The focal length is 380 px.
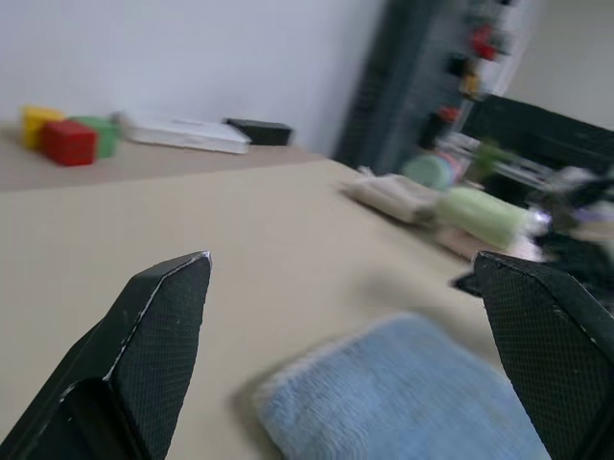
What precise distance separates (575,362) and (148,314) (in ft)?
0.245

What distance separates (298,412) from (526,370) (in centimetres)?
13.7

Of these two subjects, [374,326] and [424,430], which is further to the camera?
[374,326]

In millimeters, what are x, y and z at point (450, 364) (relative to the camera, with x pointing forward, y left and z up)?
(264, -101, -92)

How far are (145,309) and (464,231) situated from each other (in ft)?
1.754

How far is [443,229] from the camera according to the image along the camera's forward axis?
55.4 centimetres

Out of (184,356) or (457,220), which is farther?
(457,220)

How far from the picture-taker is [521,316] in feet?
0.261

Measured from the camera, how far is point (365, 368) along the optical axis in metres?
0.228

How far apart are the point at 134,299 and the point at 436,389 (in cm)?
22.4

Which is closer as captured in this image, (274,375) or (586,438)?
(586,438)

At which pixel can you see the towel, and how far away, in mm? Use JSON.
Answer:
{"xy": [412, 392], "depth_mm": 230}

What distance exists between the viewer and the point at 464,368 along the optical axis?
0.266m

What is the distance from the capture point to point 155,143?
568mm

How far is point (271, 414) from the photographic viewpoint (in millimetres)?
187

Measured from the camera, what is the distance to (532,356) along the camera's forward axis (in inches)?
2.97

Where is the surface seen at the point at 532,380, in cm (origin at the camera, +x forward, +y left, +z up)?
(7.5, -4.5, -3.0)

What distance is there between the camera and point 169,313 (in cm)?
7.5
